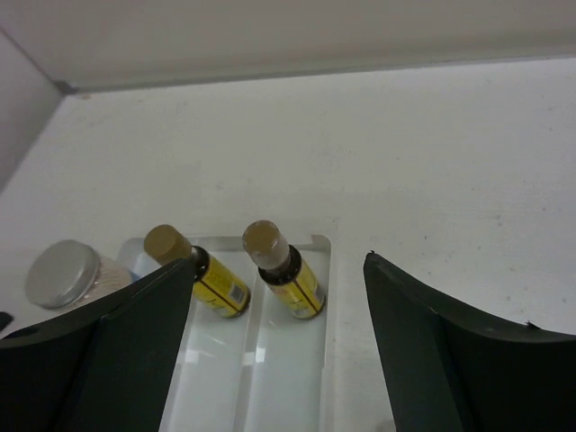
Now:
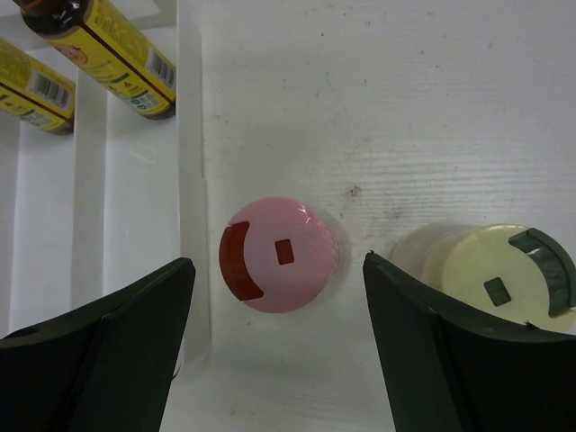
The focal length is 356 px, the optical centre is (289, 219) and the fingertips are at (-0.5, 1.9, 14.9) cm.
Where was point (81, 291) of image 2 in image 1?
out of view
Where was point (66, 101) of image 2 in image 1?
[242, 299]
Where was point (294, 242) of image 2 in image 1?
out of view
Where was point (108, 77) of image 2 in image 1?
[290, 301]
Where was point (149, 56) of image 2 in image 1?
[315, 287]
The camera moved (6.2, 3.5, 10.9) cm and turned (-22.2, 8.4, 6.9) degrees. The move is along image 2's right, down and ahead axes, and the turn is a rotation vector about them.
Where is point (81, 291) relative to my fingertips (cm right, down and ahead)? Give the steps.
Match in image 1: out of view, so can't triangulate
Depth by eye ≈ 24.8 cm
Right of the camera ≈ -14.7 cm
Down from the camera ≈ 5.1 cm
Offset = (right, down, depth) - fingertips = (-14.7, 5.1, 24.8) - (-0.5, 1.9, 14.9) = (-14.2, 3.2, 9.9) cm
Is that point where the fingertips would close? no
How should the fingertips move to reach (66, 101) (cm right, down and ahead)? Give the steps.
Match in image 1: (242, 299)
Lens distortion: small
Without the rotation = (242, 299) rotated by (22.2, -8.4, -6.9) degrees = (190, 168)
Parallax in x = 190 - 66 = 124 px
Pixels from centre = 190 - 289 = -99 px
Depth = (focal length · move right - pixels from centre · move ahead) / parallax = (356 · 6.2 - (-99) · 10.9) / 124 = (2207.2 - (-1079.1)) / 124 = 3286.3 / 124 = 26.5 cm
Right of the camera ≈ -16.9 cm
Down from the camera ≈ -8.9 cm
Offset = (right, down, depth) - fingertips = (-16.9, -8.9, 26.5) - (-0.5, 1.9, 14.9) = (-16.4, -10.8, 11.6) cm
Is that point where the fingertips would close? no
